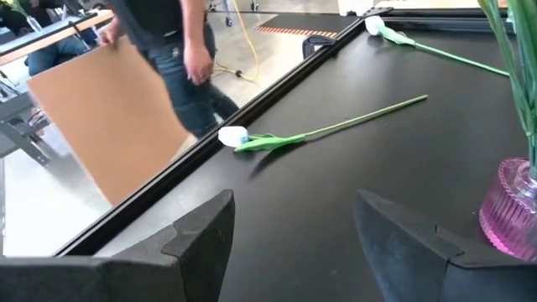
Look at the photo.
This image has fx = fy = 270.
So how long's the white bud located at (233, 135)?
2 inches
Does the white bud located at (233, 135) fit in 0.59 inches of space side to side? Yes or no?
No
